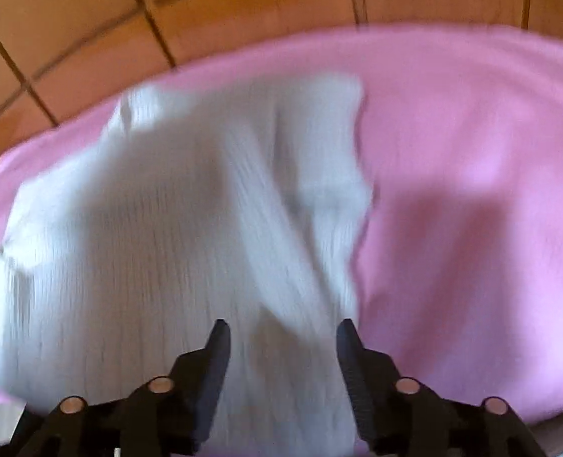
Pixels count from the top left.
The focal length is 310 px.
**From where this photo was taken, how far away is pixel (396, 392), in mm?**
72 millimeters.

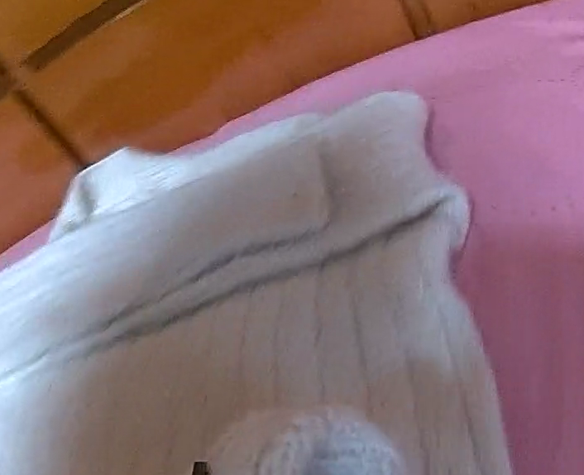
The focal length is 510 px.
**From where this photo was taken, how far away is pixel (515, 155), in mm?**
283 millimeters.

